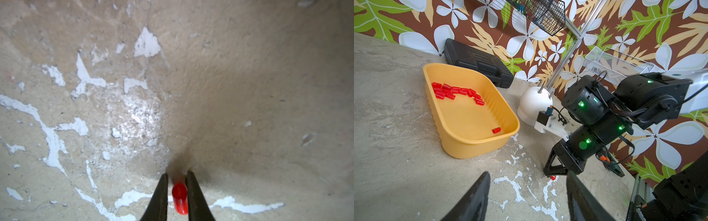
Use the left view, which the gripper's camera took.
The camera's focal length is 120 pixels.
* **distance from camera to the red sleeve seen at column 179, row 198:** 0.093 meters
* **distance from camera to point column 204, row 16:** 0.063 meters
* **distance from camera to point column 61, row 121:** 0.091 meters
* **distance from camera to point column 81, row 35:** 0.071 meters
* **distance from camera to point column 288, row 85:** 0.069 meters
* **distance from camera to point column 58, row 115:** 0.089 meters
